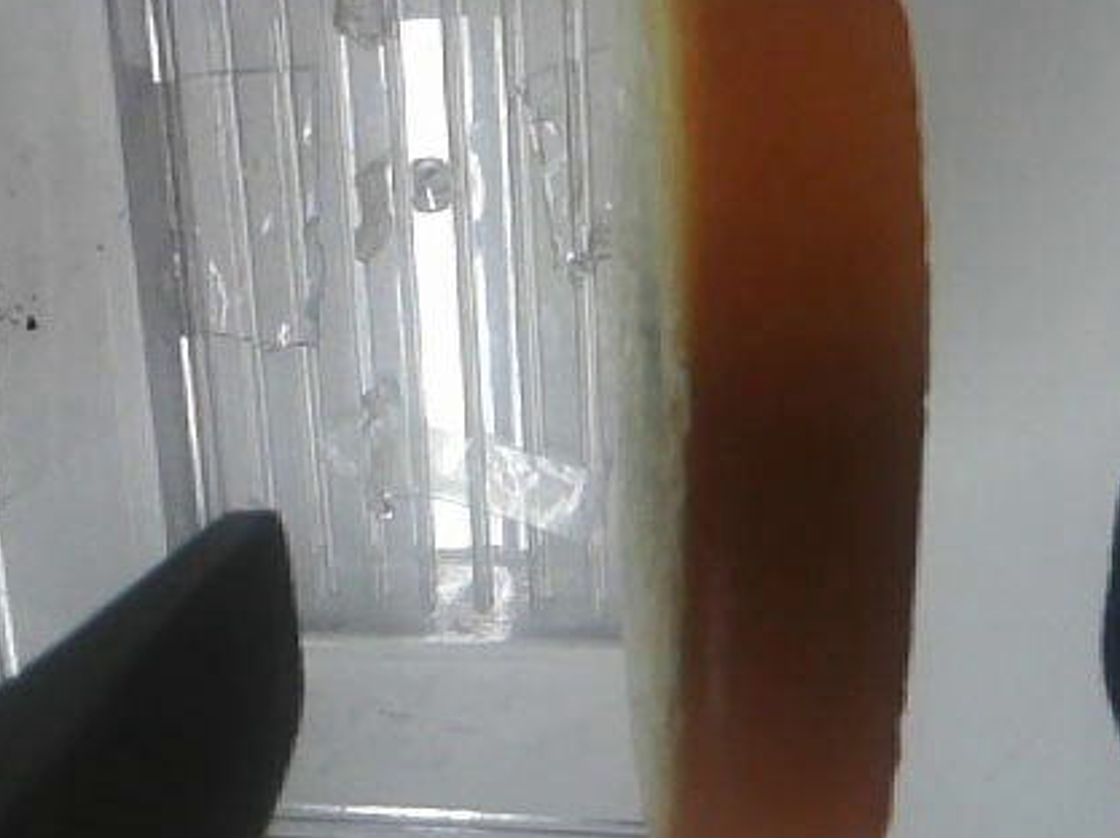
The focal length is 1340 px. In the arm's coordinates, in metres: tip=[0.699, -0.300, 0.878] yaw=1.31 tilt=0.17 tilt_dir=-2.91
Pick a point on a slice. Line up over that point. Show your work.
Slice: at (769, 302)
Going straight down, the gripper lands at: (681, 587)
Gap right in the image ≈ 0.007 m
Gap up in the image ≈ 0.028 m
Image right, in the arm's axes = (cos(yaw), sin(yaw)) = (cos(1.31), sin(1.31)) = (0.258, 0.966)
Image up, in the arm's axes = (-sin(yaw), cos(yaw)) = (-0.966, 0.258)
Move = gap right * image right + gap up * image up = 0.007 * (0.258, 0.966) + 0.028 * (-0.966, 0.258) = (-0.025, 0.014) m
Target = tip + move = (0.699, -0.300) + (-0.025, 0.014) = (0.674, -0.286) m
Length of the move = sqrt((-0.025)^2 + 0.014^2) = 0.029 m
Lined up already (within 0.02 m)? 0.029 >= 0.02, so no
